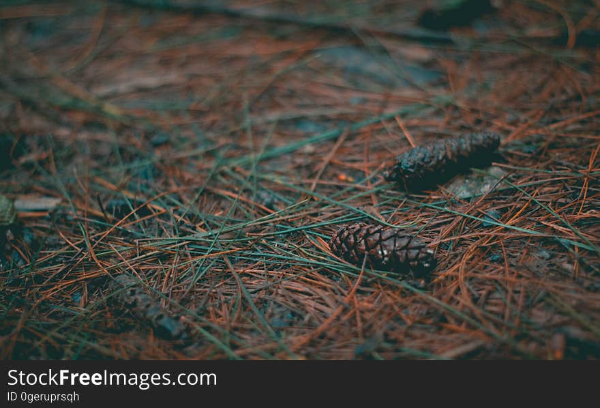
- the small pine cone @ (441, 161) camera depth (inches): 13
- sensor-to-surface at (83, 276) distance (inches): 12
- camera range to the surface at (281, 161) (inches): 15
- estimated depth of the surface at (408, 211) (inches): 13
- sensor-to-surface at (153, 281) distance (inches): 12
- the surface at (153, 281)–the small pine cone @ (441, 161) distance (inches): 8
